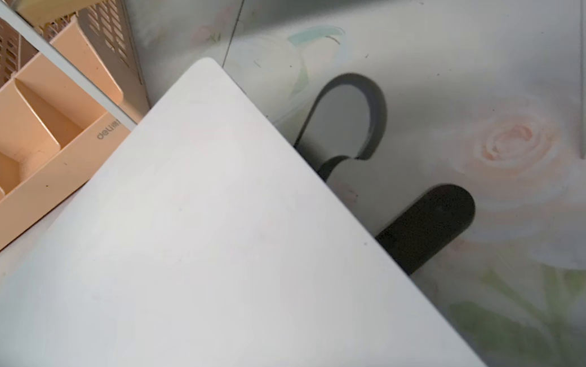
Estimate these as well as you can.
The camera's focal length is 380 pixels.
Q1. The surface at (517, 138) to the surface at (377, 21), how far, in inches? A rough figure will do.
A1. Looks like 6 in.

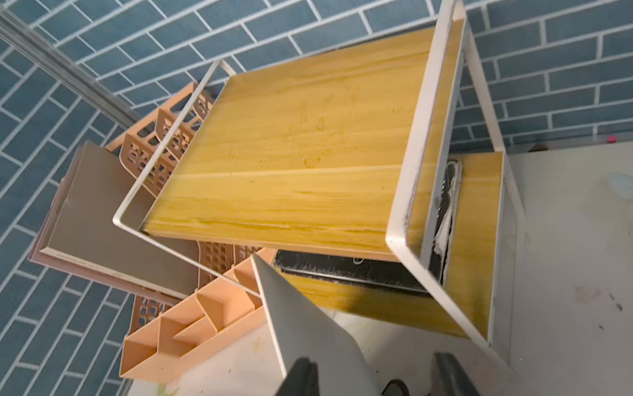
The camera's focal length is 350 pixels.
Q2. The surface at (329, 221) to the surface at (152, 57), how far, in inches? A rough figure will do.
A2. Looks like 23 in.

